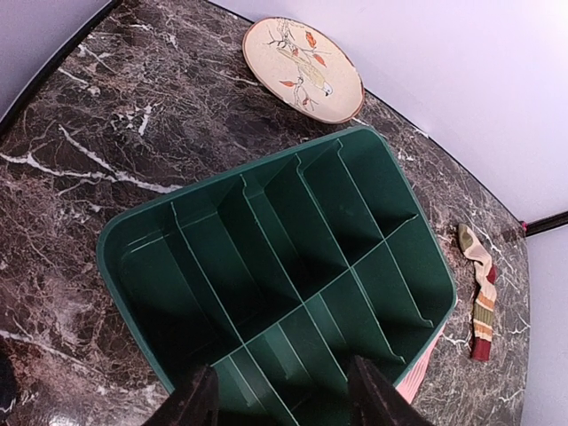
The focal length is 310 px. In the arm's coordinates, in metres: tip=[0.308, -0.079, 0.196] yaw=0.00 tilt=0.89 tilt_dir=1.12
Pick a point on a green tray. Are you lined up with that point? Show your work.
Green tray: at (295, 262)
Spot straight below the gripper: (183, 340)
Gap right in the picture ≈ 0.114 m
Gap up in the picture ≈ 0.082 m
Picture right, in the arm's axes = (cos(yaw), sin(yaw)) = (cos(0.00), sin(0.00)) = (1.000, 0.000)
Picture up, in the arm's axes = (-sin(yaw), cos(yaw)) = (0.000, 1.000)
Move = gap right * picture right + gap up * picture up = 0.114 * (1.000, 0.000) + 0.082 * (0.000, 1.000) = (0.114, 0.082) m
Goal = tip + move = (0.308, -0.079) + (0.114, 0.082) = (0.422, 0.003) m
Distance to move = sqrt(0.114^2 + 0.082^2) = 0.140 m
Lined up (within 0.02 m)? 0.140 >= 0.02, so no
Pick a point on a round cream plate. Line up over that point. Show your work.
Round cream plate: at (300, 66)
Spot straight below the gripper: (183, 340)
Gap right in the picture ≈ 0.126 m
Gap up in the picture ≈ 0.364 m
Picture right, in the arm's axes = (cos(yaw), sin(yaw)) = (cos(0.00), sin(0.00)) = (1.000, 0.000)
Picture up, in the arm's axes = (-sin(yaw), cos(yaw)) = (0.000, 1.000)
Move = gap right * picture right + gap up * picture up = 0.126 * (1.000, 0.000) + 0.364 * (0.000, 1.000) = (0.126, 0.364) m
Goal = tip + move = (0.308, -0.079) + (0.126, 0.364) = (0.434, 0.285) m
Distance to move = sqrt(0.126^2 + 0.364^2) = 0.385 m
Lined up already (within 0.02 m)? 0.385 >= 0.02, so no
